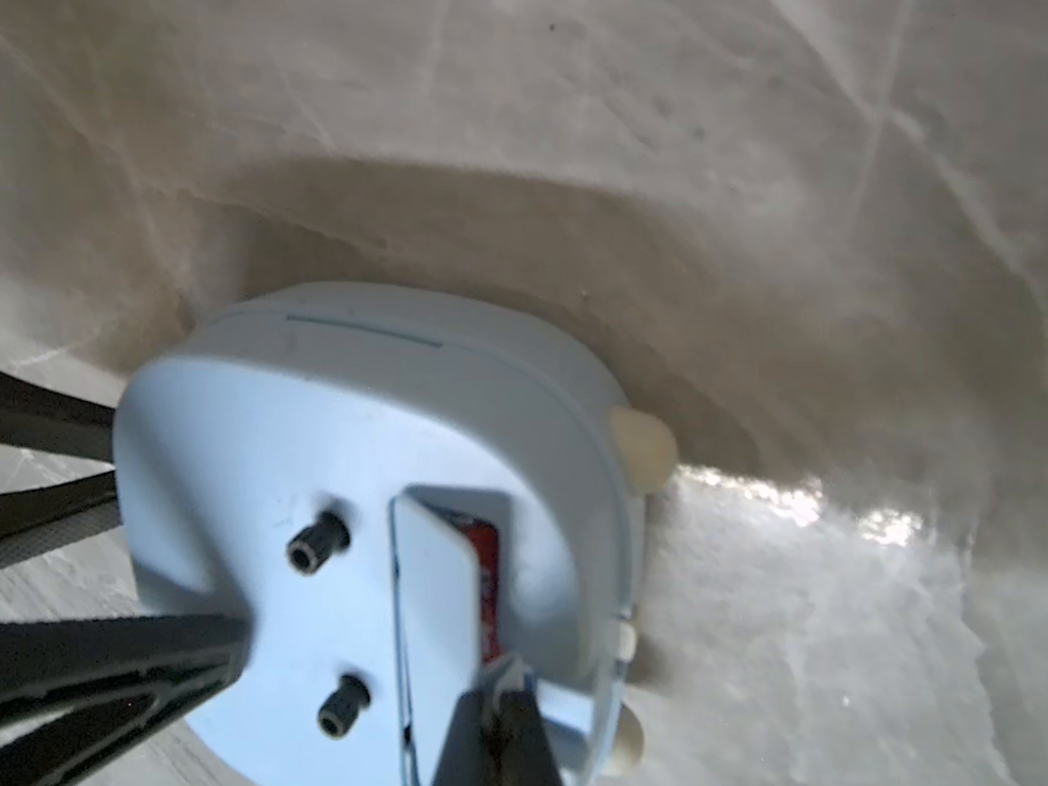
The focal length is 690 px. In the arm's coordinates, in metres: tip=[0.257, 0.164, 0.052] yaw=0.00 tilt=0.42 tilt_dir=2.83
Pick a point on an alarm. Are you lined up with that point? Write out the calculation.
Alarm: pixel (364, 419)
Spot straight below the gripper: (517, 683)
Gap right in the picture ≈ -0.024 m
Gap up in the picture ≈ 0.037 m
Picture right, in the arm's axes = (cos(yaw), sin(yaw)) = (cos(0.00), sin(0.00)) = (1.000, 0.000)
Picture up, in the arm's axes = (-sin(yaw), cos(yaw)) = (0.000, 1.000)
Move = gap right * picture right + gap up * picture up = -0.024 * (1.000, 0.000) + 0.037 * (0.000, 1.000) = (-0.024, 0.037) m
Goal = tip + move = (0.257, 0.164) + (-0.024, 0.037) = (0.233, 0.201) m
Distance to move = sqrt((-0.024)^2 + 0.037^2) = 0.044 m
Lined up (within 0.02 m)? 0.044 >= 0.02, so no
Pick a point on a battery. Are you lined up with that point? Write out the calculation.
Battery: pixel (490, 571)
Spot straight below the gripper: (517, 683)
Gap right in the picture ≈ -0.004 m
Gap up in the picture ≈ 0.019 m
Picture right, in the arm's axes = (cos(yaw), sin(yaw)) = (cos(0.00), sin(0.00)) = (1.000, 0.000)
Picture up, in the arm's axes = (-sin(yaw), cos(yaw)) = (0.000, 1.000)
Move = gap right * picture right + gap up * picture up = -0.004 * (1.000, 0.000) + 0.019 * (0.000, 1.000) = (-0.004, 0.019) m
Goal = tip + move = (0.257, 0.164) + (-0.004, 0.019) = (0.253, 0.183) m
Distance to move = sqrt((-0.004)^2 + 0.019^2) = 0.019 m
Lined up (within 0.02 m)? 0.019 < 0.02, so yes
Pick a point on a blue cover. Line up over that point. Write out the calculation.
Blue cover: pixel (437, 609)
Spot straight below the gripper: (517, 683)
Gap right in the picture ≈ -0.012 m
Gap up in the picture ≈ 0.011 m
Picture right, in the arm's axes = (cos(yaw), sin(yaw)) = (cos(0.00), sin(0.00)) = (1.000, 0.000)
Picture up, in the arm's axes = (-sin(yaw), cos(yaw)) = (0.000, 1.000)
Move = gap right * picture right + gap up * picture up = -0.012 * (1.000, 0.000) + 0.011 * (0.000, 1.000) = (-0.012, 0.011) m
Goal = tip + move = (0.257, 0.164) + (-0.012, 0.011) = (0.245, 0.175) m
Distance to move = sqrt((-0.012)^2 + 0.011^2) = 0.016 m
Lined up to begin with (within 0.02 m)? 0.016 < 0.02, so yes
